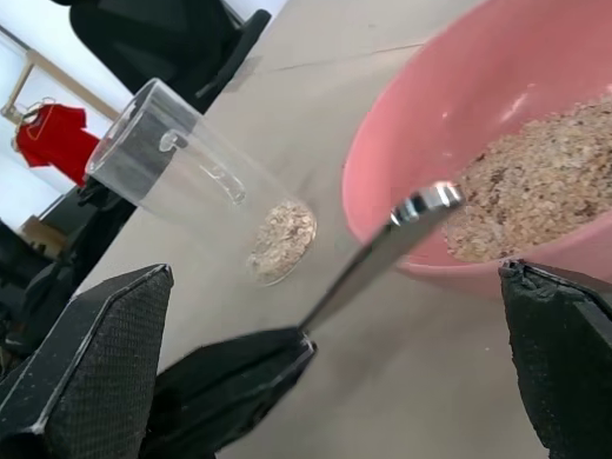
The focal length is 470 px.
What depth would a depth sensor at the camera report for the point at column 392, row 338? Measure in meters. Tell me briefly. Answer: Looks like 0.199 metres.
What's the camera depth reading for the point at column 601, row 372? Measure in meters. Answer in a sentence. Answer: I'd estimate 0.065 metres.
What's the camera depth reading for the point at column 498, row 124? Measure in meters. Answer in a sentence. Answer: That's 0.205 metres.
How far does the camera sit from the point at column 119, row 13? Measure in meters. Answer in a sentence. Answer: The camera is 1.097 metres from the point at column 119, row 13.
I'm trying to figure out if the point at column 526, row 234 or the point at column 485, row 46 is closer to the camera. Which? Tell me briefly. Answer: The point at column 526, row 234, I think.
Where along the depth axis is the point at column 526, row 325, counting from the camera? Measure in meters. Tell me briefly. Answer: Estimated at 0.087 metres.
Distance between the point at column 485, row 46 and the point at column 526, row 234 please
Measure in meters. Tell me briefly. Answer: 0.086 metres
